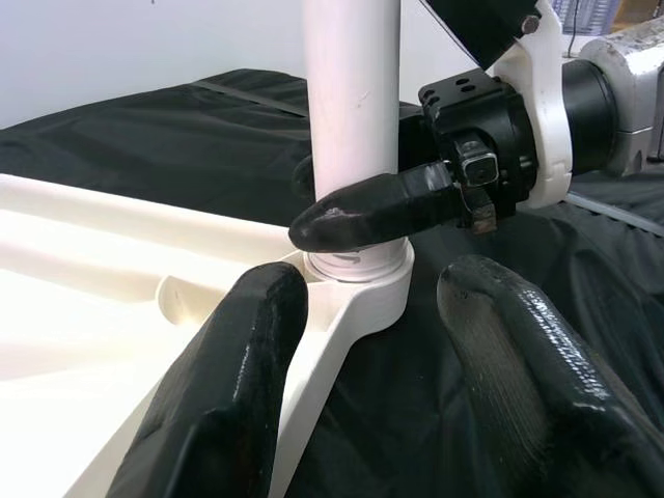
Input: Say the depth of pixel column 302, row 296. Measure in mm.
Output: Approx. 97mm.
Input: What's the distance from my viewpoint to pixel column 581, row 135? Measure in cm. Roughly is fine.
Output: Approx. 17cm.
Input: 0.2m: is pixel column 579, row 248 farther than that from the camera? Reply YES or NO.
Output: YES.
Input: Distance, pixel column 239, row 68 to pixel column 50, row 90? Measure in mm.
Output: Approx. 255mm.
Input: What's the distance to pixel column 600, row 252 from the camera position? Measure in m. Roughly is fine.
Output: Approx. 0.26m.
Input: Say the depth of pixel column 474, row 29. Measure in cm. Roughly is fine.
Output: Approx. 15cm.
